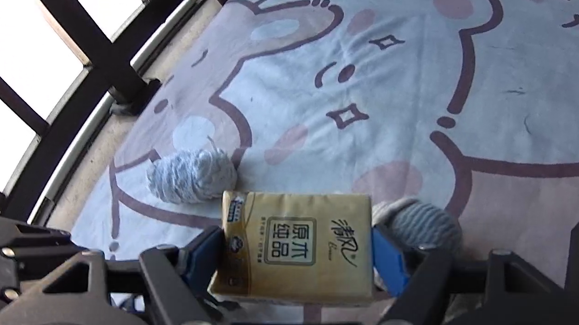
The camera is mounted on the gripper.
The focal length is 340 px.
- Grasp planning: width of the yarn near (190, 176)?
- around 4.4 cm
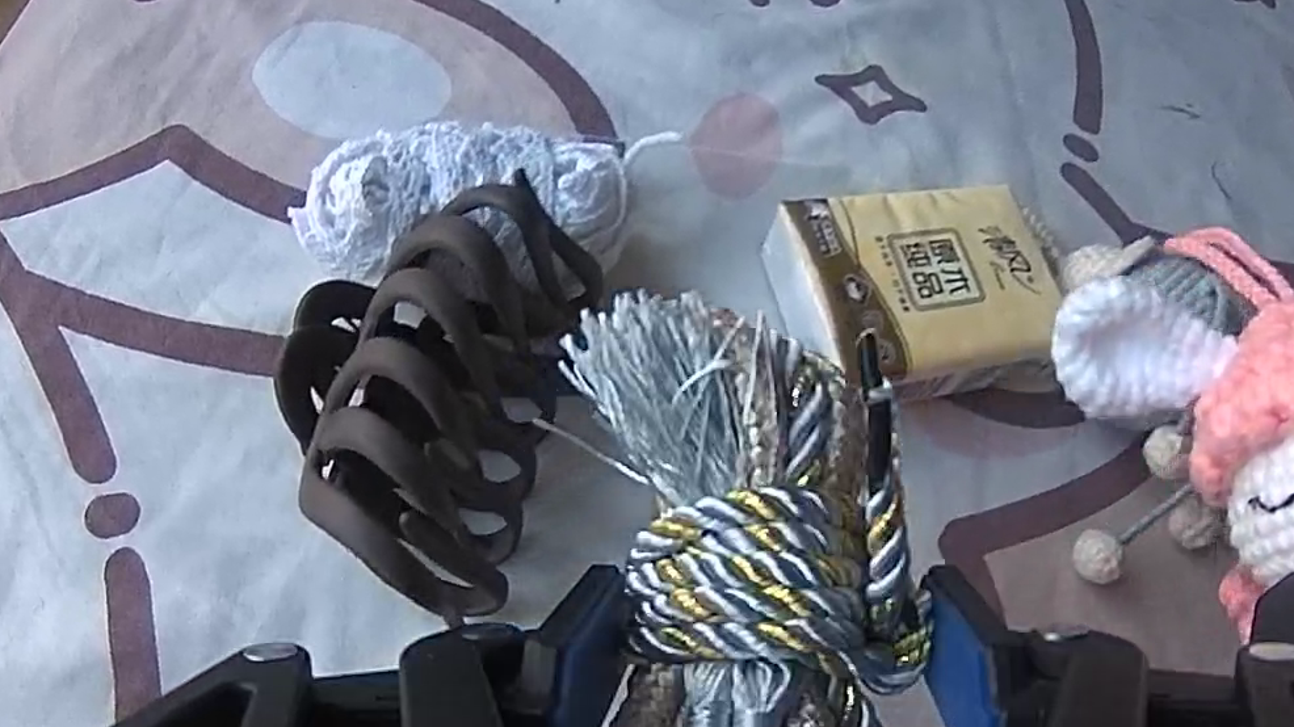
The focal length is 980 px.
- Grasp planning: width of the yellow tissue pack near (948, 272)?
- around 7.8 cm
